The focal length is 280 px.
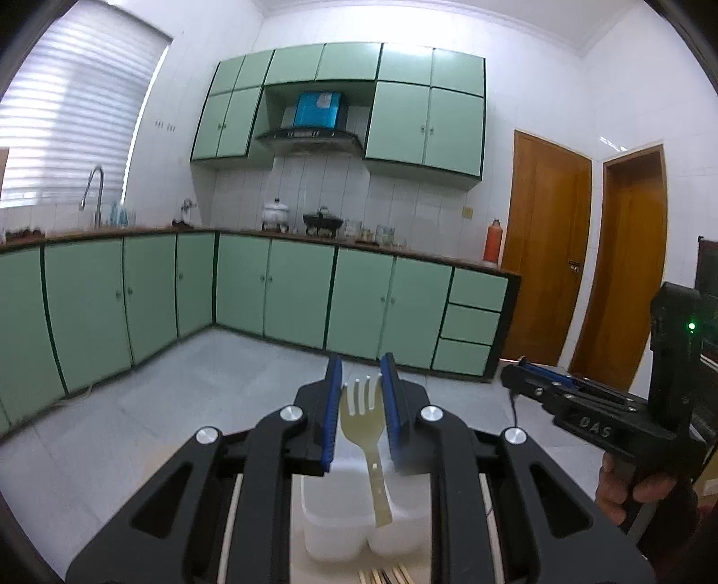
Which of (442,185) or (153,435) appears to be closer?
(153,435)

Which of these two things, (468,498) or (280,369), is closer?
(468,498)

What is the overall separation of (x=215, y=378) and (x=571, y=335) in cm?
288.7

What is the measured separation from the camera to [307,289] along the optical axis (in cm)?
178.8

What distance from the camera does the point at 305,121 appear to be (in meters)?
1.79

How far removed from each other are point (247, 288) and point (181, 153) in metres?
1.33

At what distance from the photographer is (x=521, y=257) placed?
2.01 metres

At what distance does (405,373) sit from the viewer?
1770 millimetres

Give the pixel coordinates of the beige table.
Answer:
(328, 571)

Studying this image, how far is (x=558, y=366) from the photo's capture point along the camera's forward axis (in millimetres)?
2115

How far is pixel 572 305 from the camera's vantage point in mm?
2002

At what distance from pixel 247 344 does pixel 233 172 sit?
1654 mm

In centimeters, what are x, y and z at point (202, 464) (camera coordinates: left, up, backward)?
(4.1, -4.4, -5.2)

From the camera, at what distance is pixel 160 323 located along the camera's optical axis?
134.3cm

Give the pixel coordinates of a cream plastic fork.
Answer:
[365, 420]

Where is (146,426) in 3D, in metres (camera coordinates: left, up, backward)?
(0.916, -0.560, -0.808)

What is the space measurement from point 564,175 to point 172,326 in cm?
329.0

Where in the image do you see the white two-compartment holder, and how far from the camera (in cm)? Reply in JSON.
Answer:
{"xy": [332, 526], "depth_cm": 17.0}

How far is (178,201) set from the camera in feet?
6.11

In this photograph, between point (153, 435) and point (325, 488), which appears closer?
point (325, 488)
